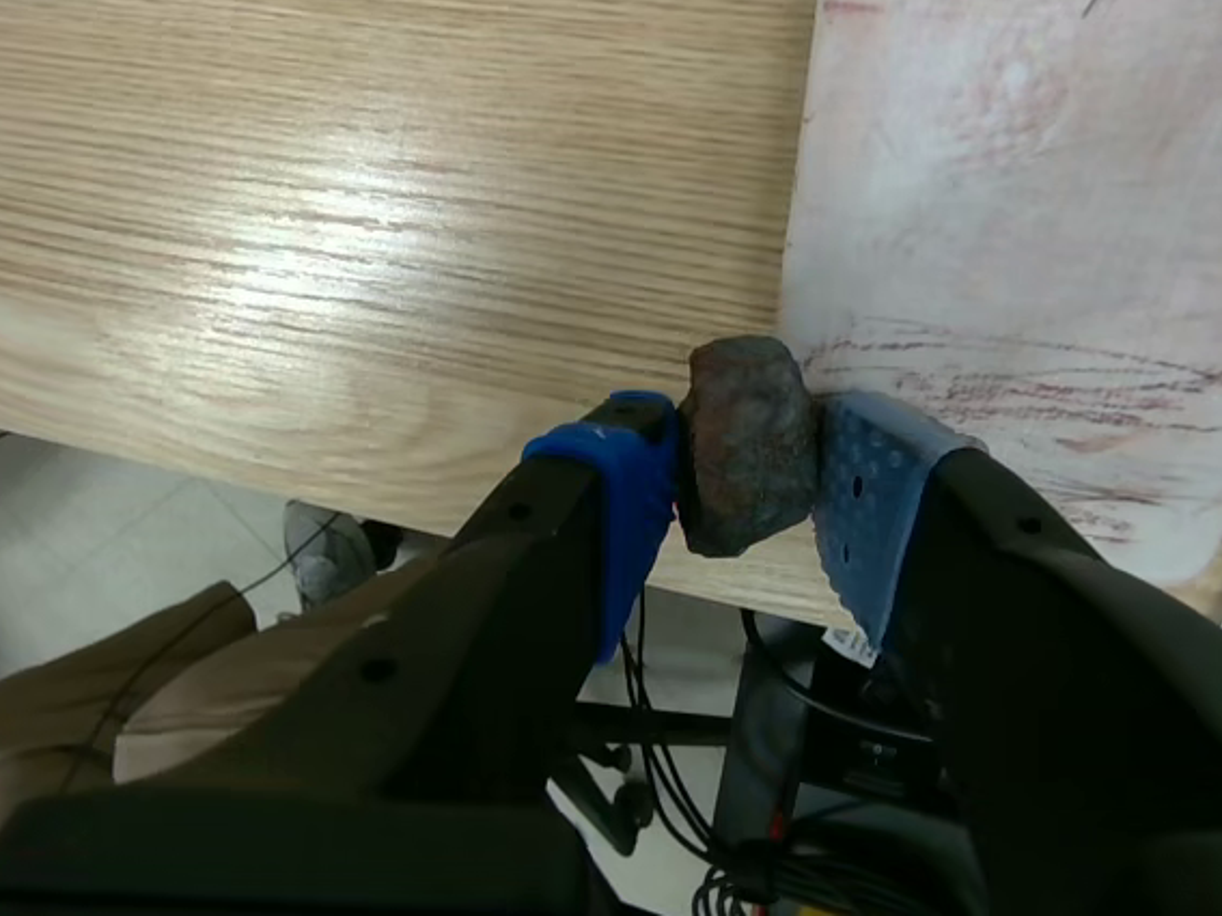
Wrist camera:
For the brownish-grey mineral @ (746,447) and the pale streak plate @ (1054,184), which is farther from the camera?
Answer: The more distant is the brownish-grey mineral.
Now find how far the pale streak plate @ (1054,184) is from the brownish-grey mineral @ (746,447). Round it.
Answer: The distance is about 6 cm.
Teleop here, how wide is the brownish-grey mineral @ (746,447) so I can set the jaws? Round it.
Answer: I'd put it at 2 cm.
